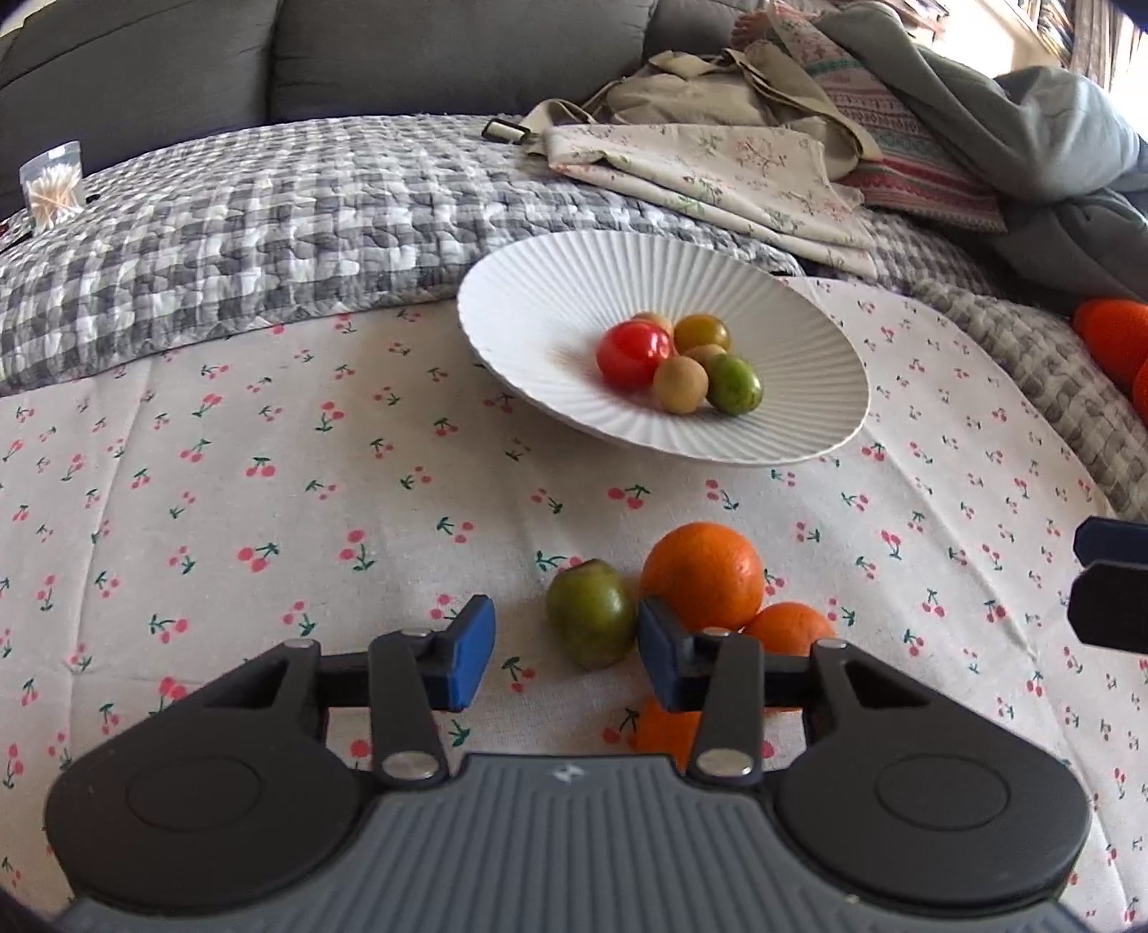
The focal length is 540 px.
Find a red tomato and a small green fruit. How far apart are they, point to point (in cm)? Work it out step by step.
Red tomato: at (633, 353), depth ≈ 24.8 cm
Small green fruit: at (591, 609), depth ≈ 15.8 cm
Difference across the image ≈ 10.2 cm
Depth difference = 24.8 − 15.8 = 9.0 cm
Distance = √(difference across the image² + depth difference²) = √(10.2² + 9.0²) = 13.6 cm
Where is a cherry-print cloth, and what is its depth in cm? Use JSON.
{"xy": [288, 465], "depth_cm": 21.3}
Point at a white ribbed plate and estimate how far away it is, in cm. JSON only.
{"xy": [538, 300], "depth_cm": 28.4}
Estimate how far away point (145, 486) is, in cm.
19.3
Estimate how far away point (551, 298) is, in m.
0.290
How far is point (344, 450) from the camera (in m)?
0.223
